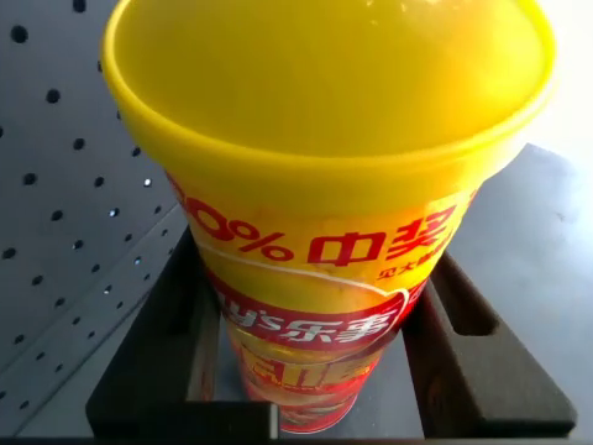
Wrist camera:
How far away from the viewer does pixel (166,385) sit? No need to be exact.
7 centimeters
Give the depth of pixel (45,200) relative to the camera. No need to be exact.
19 centimeters
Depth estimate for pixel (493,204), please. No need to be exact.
34 centimeters
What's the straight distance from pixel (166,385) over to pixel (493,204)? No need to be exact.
33 centimeters
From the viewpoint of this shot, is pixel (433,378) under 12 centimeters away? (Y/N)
Y
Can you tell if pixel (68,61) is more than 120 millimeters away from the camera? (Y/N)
Y
